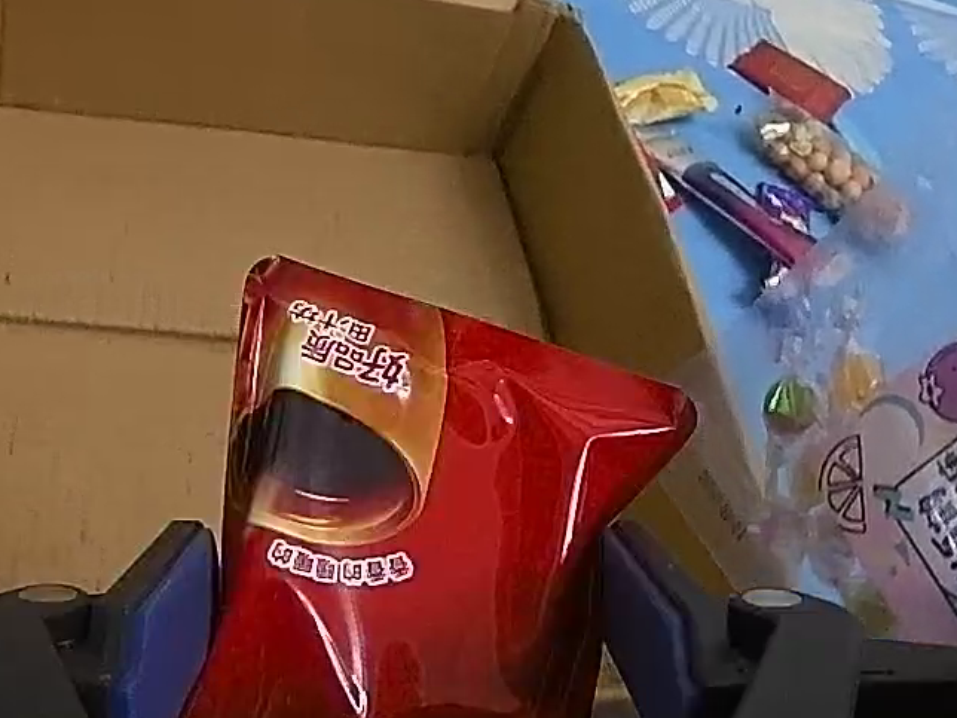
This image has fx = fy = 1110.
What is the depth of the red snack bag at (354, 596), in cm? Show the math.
True size ≈ 5.2 cm
Edge pixels: (221, 554), (596, 673)
Size in the image = √((596 − 221)² + (673 − 554)²) = 393 px
Distance = focal length × true size / size in the image = 1110 × 5.2 / 393 = 14.7 cm
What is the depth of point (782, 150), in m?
0.672
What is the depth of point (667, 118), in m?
0.666
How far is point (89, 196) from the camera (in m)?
0.488
